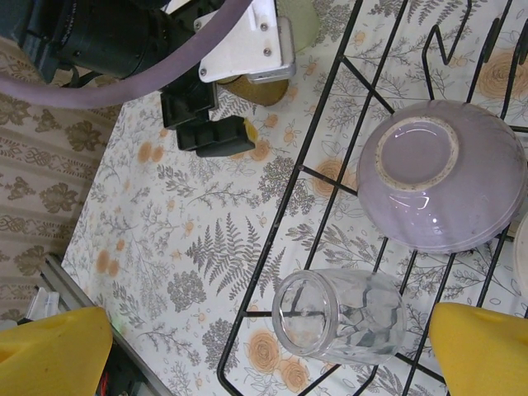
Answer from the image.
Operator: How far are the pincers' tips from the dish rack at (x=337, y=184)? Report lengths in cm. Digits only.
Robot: 17.8
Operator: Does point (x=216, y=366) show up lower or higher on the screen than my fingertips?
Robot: lower
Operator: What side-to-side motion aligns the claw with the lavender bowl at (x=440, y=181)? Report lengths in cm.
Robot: 10.4 to the right
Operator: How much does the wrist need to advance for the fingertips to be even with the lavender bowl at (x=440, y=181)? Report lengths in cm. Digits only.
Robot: 10.6
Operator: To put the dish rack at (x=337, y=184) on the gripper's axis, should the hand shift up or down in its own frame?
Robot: down
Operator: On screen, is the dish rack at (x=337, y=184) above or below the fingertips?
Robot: above
